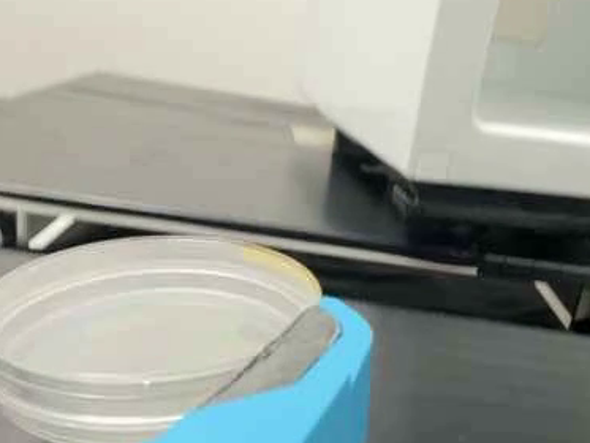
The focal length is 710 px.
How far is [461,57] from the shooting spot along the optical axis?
0.359 metres

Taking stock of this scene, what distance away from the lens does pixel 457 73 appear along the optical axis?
362 mm

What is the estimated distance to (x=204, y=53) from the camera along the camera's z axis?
108.5 cm

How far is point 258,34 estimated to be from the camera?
1.068 meters

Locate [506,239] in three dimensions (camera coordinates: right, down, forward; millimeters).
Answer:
(126, 11, 418)

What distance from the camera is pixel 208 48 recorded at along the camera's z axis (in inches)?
42.63

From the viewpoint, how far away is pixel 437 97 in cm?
36.8

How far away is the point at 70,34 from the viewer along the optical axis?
1.097m

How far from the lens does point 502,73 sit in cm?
64.4

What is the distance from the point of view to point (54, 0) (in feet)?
3.550
